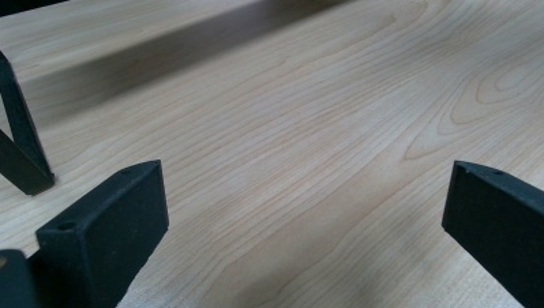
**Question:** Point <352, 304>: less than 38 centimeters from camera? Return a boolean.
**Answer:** true

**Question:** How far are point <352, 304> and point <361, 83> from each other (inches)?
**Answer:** 8.2 inches

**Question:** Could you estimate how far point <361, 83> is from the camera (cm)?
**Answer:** 29.2 centimeters

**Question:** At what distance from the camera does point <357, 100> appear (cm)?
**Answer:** 27.4 centimeters

